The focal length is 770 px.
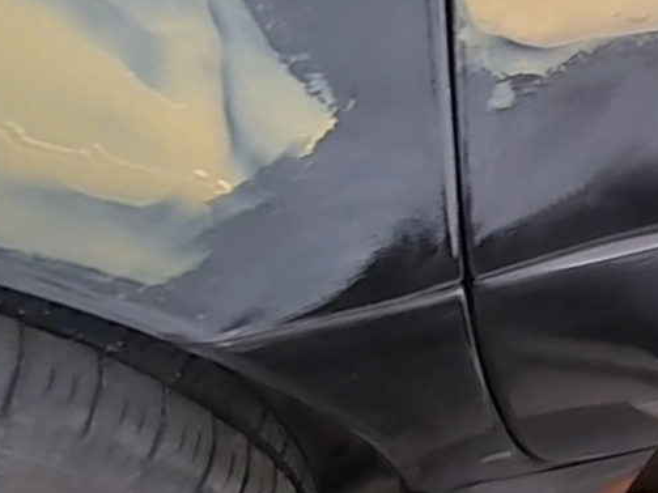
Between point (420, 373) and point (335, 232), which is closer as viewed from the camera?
point (335, 232)

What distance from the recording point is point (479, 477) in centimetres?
51.8

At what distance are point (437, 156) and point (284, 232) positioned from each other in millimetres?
61

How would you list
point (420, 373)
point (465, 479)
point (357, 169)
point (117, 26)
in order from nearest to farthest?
point (117, 26)
point (357, 169)
point (420, 373)
point (465, 479)

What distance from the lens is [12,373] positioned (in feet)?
1.265

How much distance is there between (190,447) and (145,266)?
0.599 feet

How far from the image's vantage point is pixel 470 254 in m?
0.308

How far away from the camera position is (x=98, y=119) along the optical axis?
24.4 centimetres

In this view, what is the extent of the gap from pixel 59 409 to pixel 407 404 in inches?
6.49

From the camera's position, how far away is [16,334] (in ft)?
1.298

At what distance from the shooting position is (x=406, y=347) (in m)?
0.342

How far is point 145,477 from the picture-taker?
0.418 m

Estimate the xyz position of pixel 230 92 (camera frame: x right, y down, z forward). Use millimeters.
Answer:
(-27, -45, 244)

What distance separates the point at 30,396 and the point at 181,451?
84mm

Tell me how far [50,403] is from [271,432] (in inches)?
6.24

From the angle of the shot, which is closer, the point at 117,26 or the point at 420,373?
the point at 117,26

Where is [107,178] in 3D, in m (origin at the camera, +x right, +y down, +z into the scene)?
(-0.065, -0.020, 0.257)

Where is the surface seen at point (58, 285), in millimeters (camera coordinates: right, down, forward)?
(-90, 15, 287)

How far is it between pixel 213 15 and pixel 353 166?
6.6 centimetres

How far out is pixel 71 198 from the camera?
26.0cm

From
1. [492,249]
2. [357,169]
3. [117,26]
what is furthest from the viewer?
[492,249]

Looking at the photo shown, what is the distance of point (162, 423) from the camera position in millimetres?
427

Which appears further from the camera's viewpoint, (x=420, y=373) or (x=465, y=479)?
(x=465, y=479)
